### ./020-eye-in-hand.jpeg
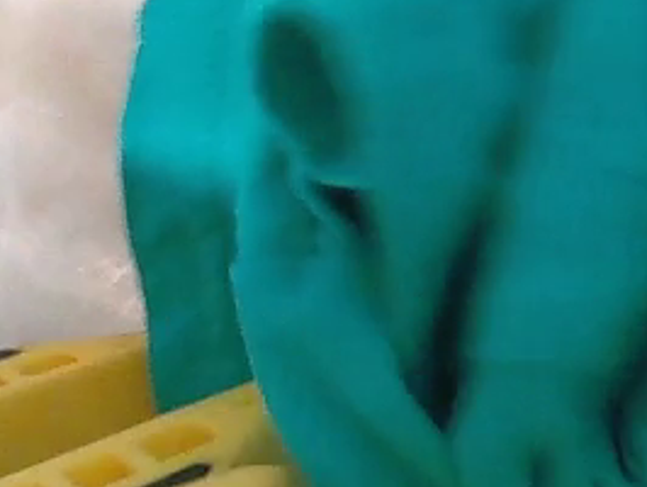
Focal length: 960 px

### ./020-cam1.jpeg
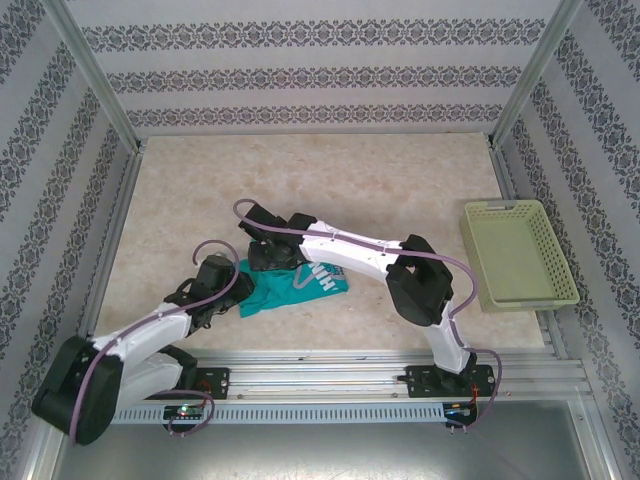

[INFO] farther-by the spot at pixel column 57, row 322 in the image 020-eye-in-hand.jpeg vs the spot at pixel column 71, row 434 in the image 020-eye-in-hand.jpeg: 0.04 m
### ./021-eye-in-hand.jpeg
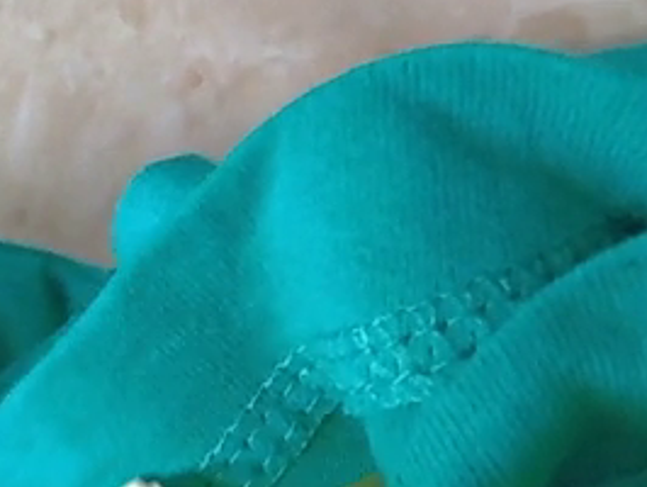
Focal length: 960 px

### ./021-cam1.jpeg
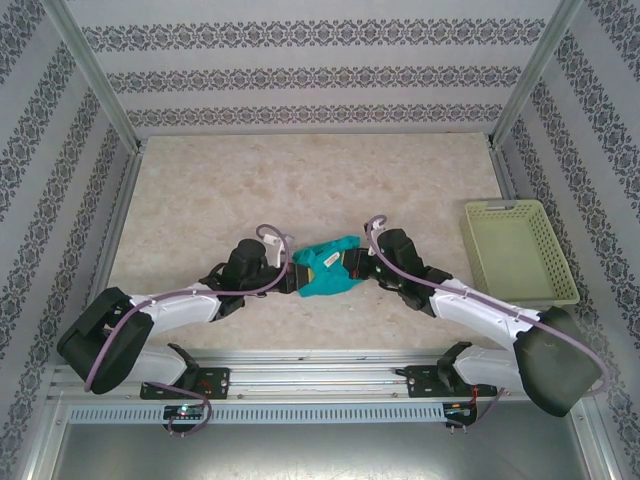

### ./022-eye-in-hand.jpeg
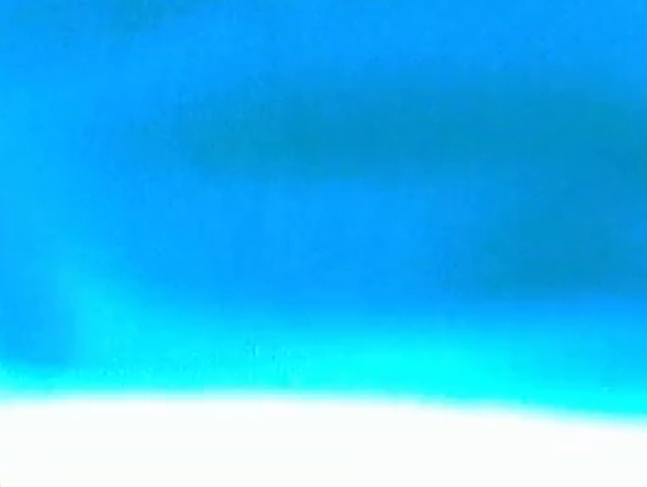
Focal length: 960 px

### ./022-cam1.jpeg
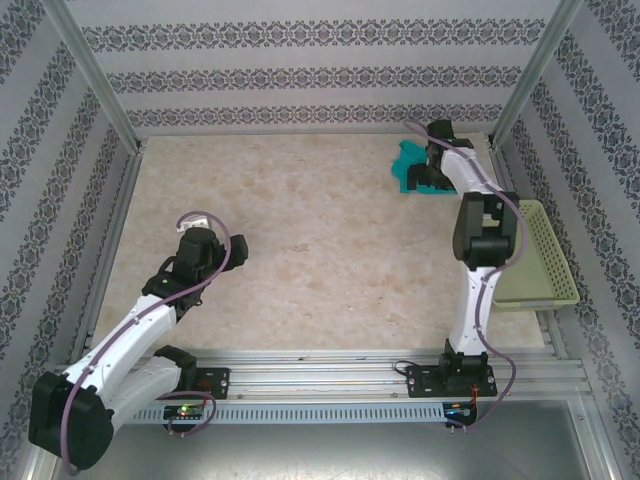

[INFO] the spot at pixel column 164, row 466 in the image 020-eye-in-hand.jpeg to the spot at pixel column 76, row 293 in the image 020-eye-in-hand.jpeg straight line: 0.09 m
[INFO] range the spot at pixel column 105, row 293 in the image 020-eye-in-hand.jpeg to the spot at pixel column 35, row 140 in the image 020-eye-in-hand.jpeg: 0.04 m
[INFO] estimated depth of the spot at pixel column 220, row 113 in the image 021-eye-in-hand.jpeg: 0.34 m
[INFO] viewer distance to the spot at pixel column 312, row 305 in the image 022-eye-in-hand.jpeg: 0.14 m
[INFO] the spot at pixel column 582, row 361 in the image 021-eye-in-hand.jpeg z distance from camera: 0.07 m
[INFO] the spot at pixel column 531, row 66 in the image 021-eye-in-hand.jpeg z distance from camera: 0.07 m
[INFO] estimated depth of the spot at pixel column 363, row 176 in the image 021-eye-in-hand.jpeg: 0.07 m
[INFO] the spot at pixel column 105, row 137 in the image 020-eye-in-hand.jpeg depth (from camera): 0.21 m
